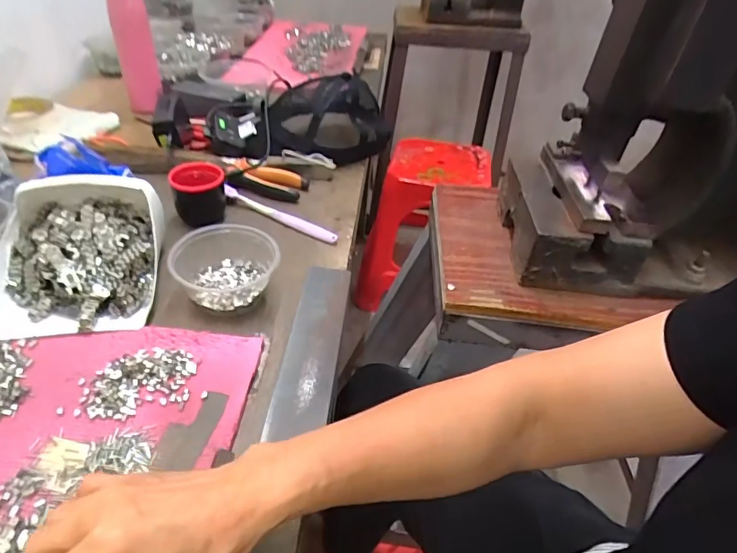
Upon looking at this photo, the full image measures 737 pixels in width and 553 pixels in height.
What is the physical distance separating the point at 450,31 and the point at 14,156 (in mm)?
1233

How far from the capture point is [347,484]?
29.0 centimetres

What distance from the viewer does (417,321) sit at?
0.982 metres

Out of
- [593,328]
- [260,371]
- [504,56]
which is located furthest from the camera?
[504,56]

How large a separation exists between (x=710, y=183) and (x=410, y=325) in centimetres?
56.4

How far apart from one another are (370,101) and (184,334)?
54.7 centimetres

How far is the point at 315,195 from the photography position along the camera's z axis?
661 mm

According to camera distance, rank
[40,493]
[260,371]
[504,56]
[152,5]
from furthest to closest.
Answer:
[504,56]
[152,5]
[260,371]
[40,493]

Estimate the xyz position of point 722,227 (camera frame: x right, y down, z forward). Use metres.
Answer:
(0.409, -0.057, 0.585)

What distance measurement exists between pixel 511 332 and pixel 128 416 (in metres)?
0.433

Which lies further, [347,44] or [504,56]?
[504,56]

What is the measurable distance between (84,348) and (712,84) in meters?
0.631

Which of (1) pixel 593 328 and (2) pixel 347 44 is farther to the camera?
(2) pixel 347 44

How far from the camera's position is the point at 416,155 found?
1.440 metres

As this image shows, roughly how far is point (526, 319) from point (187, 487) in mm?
435

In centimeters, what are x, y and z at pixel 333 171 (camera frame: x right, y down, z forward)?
(-5.3, -15.7, 70.6)

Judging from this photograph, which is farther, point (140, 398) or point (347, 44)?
point (347, 44)

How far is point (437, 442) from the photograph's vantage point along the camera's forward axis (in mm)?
316

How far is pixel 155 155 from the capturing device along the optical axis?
0.657 m

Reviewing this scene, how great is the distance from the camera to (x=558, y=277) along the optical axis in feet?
1.953

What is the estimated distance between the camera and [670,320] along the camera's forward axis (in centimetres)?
29.7

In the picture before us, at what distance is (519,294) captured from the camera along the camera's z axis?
1.954ft

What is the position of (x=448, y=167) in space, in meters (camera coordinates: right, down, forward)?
(0.224, -0.310, 1.379)
